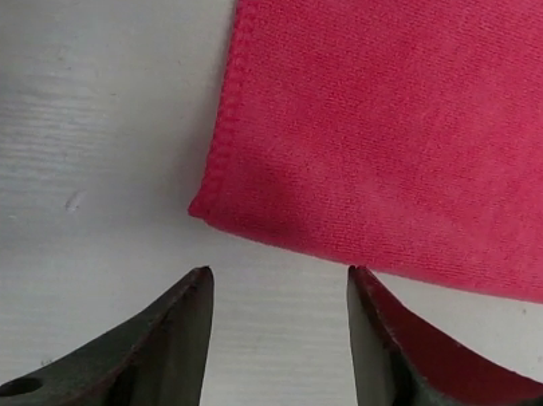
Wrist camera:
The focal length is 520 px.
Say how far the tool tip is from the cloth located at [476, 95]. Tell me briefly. It's 9.1 centimeters.
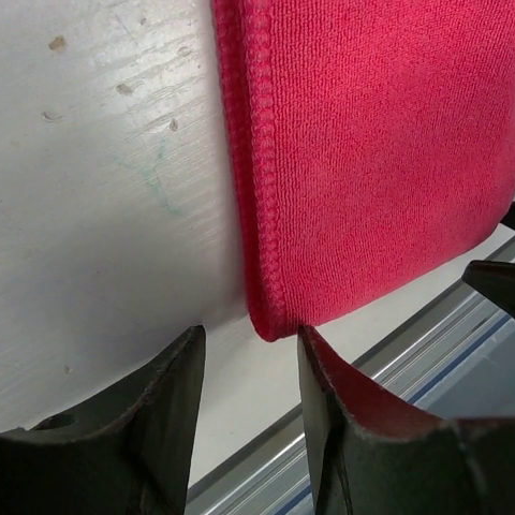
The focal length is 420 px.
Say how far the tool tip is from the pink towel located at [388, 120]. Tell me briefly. It's 8.4 centimeters.
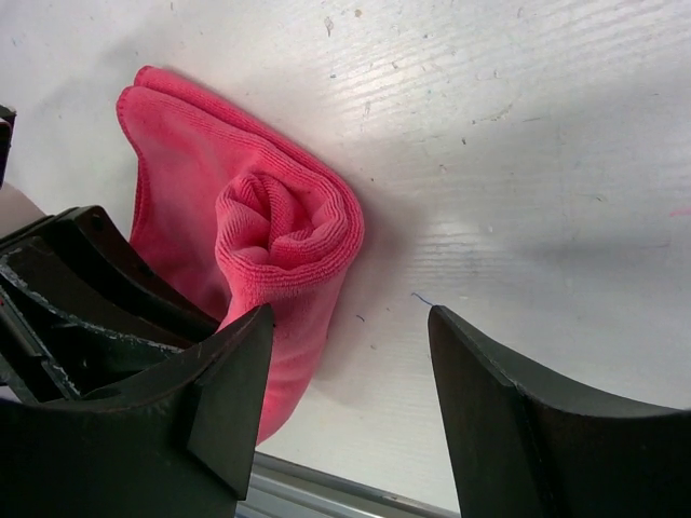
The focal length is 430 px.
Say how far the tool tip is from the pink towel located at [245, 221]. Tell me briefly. It's 7.5 centimeters.
